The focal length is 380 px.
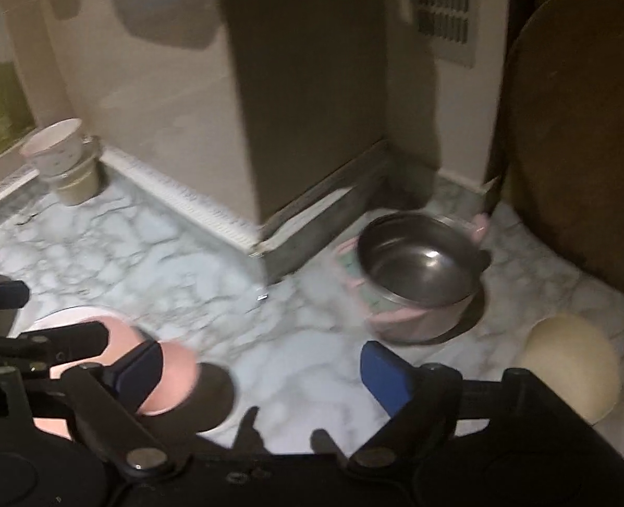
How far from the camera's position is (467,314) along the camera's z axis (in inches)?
15.43

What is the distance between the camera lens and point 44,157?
0.48m

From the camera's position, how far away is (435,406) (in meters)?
0.08

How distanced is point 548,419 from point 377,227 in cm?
32.5

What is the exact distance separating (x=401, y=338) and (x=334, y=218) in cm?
17.6

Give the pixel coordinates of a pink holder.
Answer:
(417,271)

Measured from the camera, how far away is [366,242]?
0.38 metres

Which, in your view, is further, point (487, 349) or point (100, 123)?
point (100, 123)

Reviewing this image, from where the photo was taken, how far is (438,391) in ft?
0.27

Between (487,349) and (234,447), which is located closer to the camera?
(234,447)

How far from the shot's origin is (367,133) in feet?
1.56

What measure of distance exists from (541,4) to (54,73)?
0.73 meters

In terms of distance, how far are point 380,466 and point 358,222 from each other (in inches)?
18.07

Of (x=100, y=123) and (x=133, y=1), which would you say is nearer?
(x=133, y=1)

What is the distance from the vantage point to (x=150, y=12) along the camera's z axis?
0.29 metres

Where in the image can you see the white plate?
[63, 318]

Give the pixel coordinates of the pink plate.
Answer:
[167,381]

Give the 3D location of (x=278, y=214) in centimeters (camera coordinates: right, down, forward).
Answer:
(-3.4, -4.0, 40.3)

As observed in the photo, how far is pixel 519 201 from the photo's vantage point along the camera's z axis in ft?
1.51

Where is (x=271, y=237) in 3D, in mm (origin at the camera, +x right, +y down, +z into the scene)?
(-42, -17, 405)

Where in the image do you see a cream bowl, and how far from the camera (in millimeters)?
[569,370], 317 millimeters
